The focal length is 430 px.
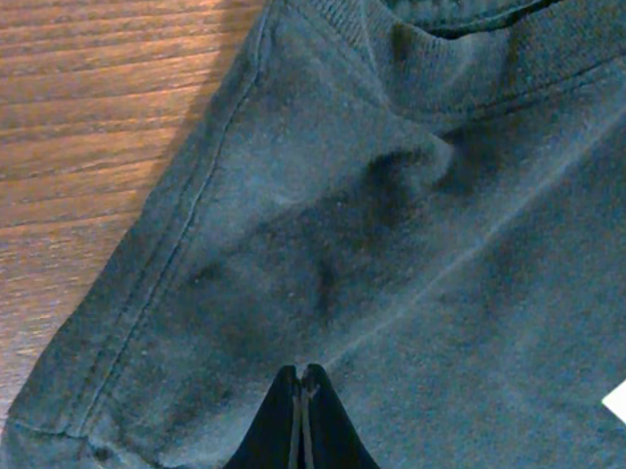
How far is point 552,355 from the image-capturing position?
0.414 feet

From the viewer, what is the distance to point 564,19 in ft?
0.383

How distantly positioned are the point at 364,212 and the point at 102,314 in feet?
0.252

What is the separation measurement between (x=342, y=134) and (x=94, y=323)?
0.085m

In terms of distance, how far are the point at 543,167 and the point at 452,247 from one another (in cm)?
3.3

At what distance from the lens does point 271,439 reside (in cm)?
6.3

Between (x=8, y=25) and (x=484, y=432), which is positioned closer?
(x=8, y=25)

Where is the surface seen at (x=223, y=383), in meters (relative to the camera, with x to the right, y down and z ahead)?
(-0.025, 0.042, 0.121)

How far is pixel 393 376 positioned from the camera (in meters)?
0.125

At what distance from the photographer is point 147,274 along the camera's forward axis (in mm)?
117

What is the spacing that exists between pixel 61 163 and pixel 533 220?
0.130 metres

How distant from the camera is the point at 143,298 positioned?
0.117 metres

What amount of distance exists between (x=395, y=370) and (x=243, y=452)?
7.3cm

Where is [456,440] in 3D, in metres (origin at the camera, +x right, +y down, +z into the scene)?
(0.043, 0.061, 0.128)

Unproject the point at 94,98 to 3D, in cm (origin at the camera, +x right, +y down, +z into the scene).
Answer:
(-5.7, -3.5, 11.1)

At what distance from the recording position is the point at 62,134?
11.1cm

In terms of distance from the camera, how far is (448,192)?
0.118m

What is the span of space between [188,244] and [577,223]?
10.9cm

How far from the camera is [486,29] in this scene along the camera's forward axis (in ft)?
0.383
